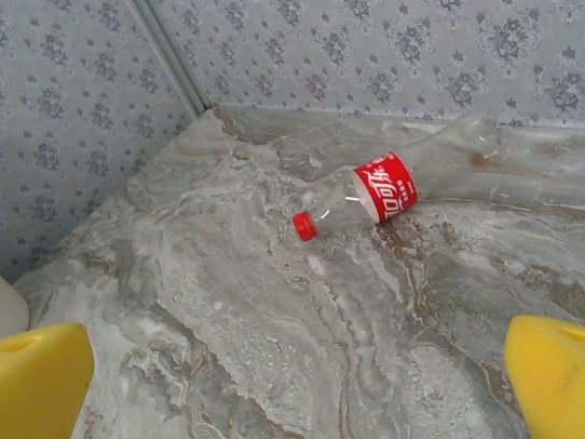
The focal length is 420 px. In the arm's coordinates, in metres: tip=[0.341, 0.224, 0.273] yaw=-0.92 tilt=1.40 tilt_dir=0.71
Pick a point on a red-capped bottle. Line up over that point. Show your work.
Red-capped bottle: pixel (379, 188)
Where the gripper would land: below the image
Offset right in the image ≈ 0.025 m
Offset up in the image ≈ 0.282 m
Image right, in the arm's axes = (cos(yaw), sin(yaw)) = (cos(-0.92), sin(-0.92)) = (0.606, -0.796)
Image up, in the arm's axes = (-sin(yaw), cos(yaw)) = (0.796, 0.606)
Move = offset right * image right + offset up * image up = 0.025 * (0.606, -0.796) + 0.282 * (0.796, 0.606) = (0.240, 0.151) m
Target = tip + move = (0.341, 0.224) + (0.240, 0.151) = (0.581, 0.375) m
Distance to move = sqrt(0.240^2 + 0.151^2) = 0.284 m
Lined up already (within 0.02 m)? 0.284 >= 0.02, so no
